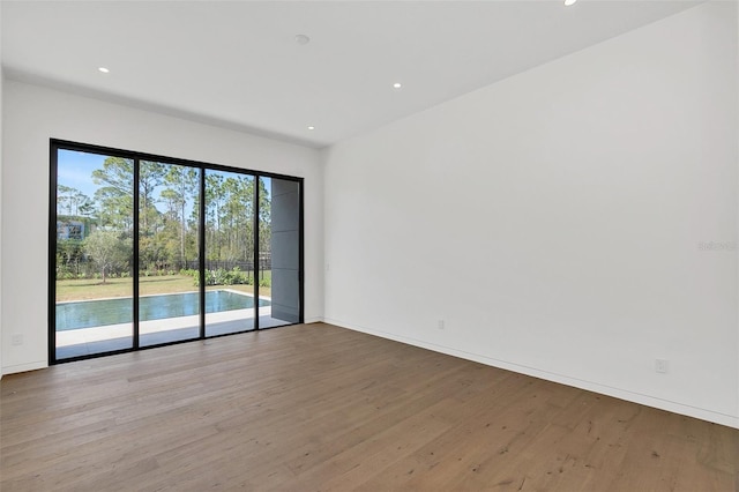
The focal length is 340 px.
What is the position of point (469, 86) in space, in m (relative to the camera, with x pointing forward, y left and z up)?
(3.91, -1.15, 1.84)

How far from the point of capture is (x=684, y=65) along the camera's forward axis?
272 cm

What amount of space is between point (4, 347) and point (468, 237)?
518 cm

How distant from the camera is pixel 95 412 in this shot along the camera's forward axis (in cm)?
272

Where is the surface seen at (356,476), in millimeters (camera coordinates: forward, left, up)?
(1969, 77, -1337)

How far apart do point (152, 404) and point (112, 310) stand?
6.95ft

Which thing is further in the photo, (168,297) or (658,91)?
(168,297)

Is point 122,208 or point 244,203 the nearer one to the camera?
point 122,208

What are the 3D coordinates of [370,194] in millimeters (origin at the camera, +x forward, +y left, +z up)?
(5406, -9, 819)

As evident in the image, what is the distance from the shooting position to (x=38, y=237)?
377 centimetres

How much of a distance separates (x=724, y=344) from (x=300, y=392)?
3.40m

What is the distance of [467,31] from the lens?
2914mm

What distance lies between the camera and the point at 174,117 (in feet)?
15.4

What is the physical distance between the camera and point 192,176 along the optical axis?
195 inches

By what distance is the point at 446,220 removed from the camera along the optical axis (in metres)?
4.34

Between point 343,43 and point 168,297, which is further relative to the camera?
point 168,297

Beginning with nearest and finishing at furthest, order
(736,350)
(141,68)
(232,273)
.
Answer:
(736,350) < (141,68) < (232,273)

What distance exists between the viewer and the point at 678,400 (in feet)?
8.88

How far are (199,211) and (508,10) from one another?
449cm

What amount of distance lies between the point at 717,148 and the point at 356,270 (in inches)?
171

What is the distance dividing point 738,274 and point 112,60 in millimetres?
5593

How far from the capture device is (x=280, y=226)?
6.00 metres

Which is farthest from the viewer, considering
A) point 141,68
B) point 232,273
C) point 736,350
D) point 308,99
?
point 232,273
